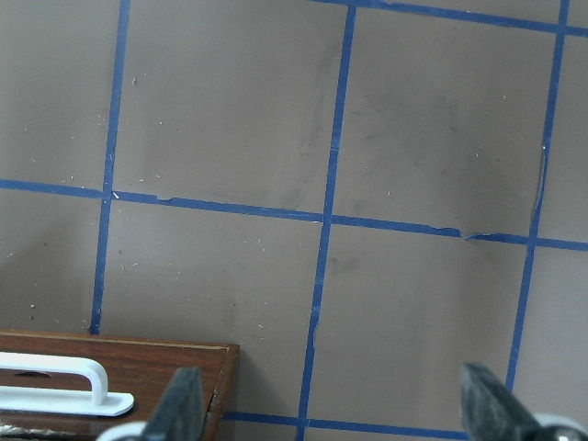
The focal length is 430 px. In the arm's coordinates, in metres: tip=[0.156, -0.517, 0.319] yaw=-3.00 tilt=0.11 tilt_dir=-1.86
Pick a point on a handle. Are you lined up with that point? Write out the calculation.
Handle: pixel (88, 367)
Spot straight below the gripper: (296, 271)
Gap right in the image ≈ -0.178 m
Gap up in the image ≈ -0.059 m
Image right, in the arm's axes = (cos(yaw), sin(yaw)) = (cos(-3.00), sin(-3.00)) = (-0.990, -0.141)
Image up, in the arm's axes = (-sin(yaw), cos(yaw)) = (0.141, -0.990)
Move = gap right · image right + gap up · image up = -0.178 · (-0.990, -0.141) + (-0.059) · (0.141, -0.990) = (0.168, 0.084) m
Goal = tip + move = (0.156, -0.517) + (0.168, 0.084) = (0.324, -0.433) m
Distance to move = √(0.168² + 0.084²) = 0.188 m
Lined up (within 0.02 m)? 0.188 ≥ 0.02, so no
